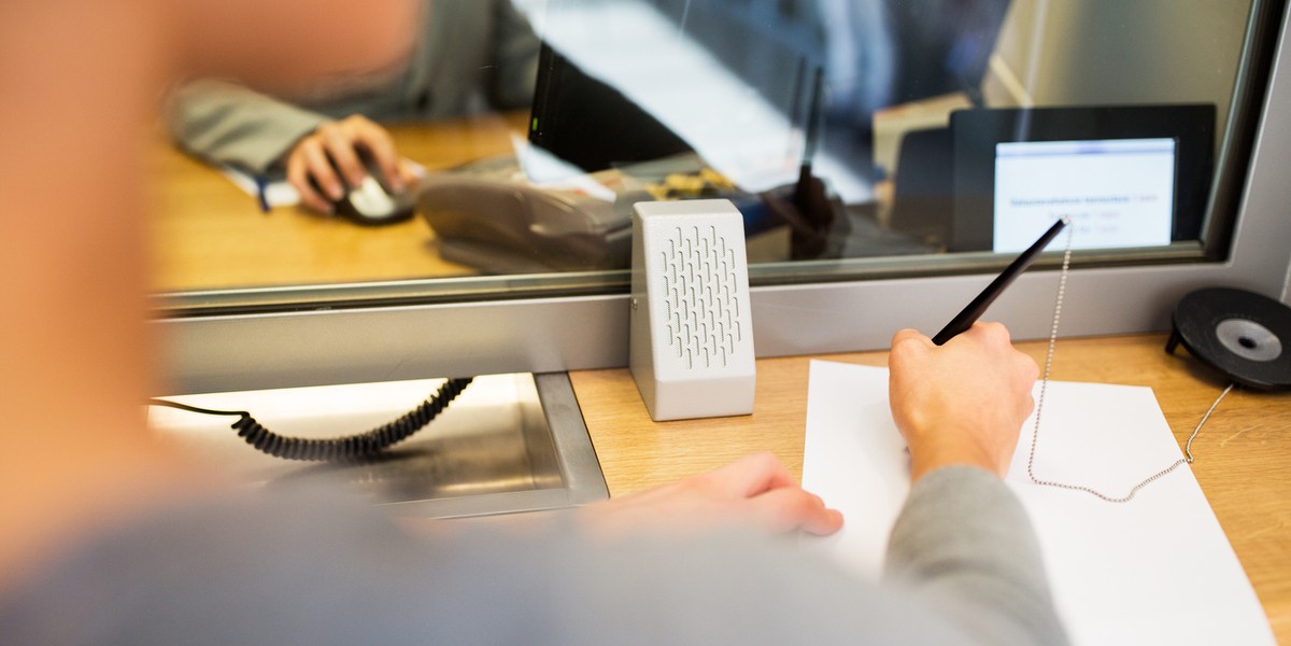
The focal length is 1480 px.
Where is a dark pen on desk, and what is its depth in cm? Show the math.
Pixel: (996, 285)
Opposite edges: (936, 343), (1066, 218)
Span in the image = √((1066 − 936)² + (343 − 218)²) = 180 px
True span ≈ 11.9 cm
Depth = focal length × true span ÷ span in the image = 1480 × 11.9 ÷ 180 = 97.8 cm
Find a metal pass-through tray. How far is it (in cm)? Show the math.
Pixel: (427, 465)
Opposite edges: (149, 422), (594, 453)
Span in the image = √((594 − 149)² + (453 − 422)²) = 446 px
True span ≈ 31.8 cm
Depth = focal length × true span ÷ span in the image = 1480 × 31.8 ÷ 446 = 105.5 cm
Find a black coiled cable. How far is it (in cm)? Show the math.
Pixel: (335, 445)
Opposite edges: (151, 403), (469, 382)
Span in the image = √((469 − 151)² + (403 − 382)²) = 319 px
True span ≈ 22.6 cm
Depth = focal length × true span ÷ span in the image = 1480 × 22.6 ÷ 319 = 104.9 cm
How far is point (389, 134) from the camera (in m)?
1.061
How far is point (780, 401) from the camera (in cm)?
104.1
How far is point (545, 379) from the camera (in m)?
1.070
